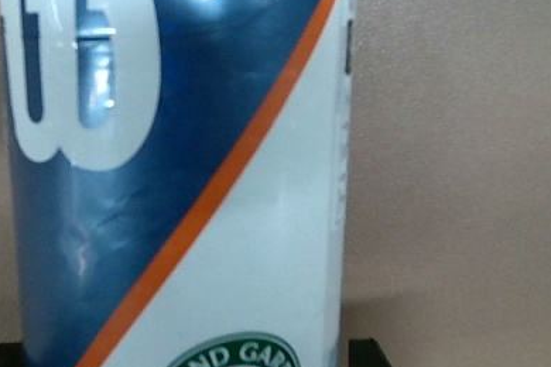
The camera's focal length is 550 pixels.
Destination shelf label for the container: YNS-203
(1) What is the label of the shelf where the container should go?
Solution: YNS-203
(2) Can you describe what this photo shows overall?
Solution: A close-up of a shiny upright container with blue and white areas, divided by a diagonal orange stripe. It has large white lettering near the top and part of a green round logo at the bottom. The background is a plain brownish-grey surface, and small dark parts show at the bottom edge.
(3) Where is the can at column 180, row 136 vertically relative to where my hand is pointing, in the wrist camera image?
Solution: Shift 2.8 in up to line up.
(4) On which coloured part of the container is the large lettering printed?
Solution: On the blue part
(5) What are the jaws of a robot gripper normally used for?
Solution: Grasping and holding objects
